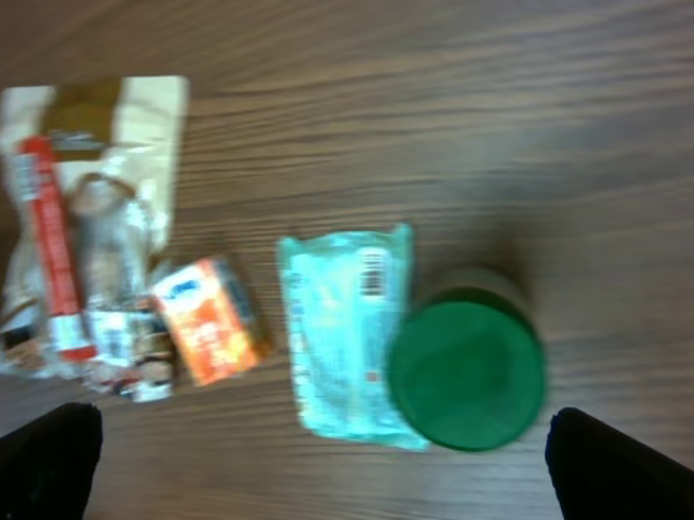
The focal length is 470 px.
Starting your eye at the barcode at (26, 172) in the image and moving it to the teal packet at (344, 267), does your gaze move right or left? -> right
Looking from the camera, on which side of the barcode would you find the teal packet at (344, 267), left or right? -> right
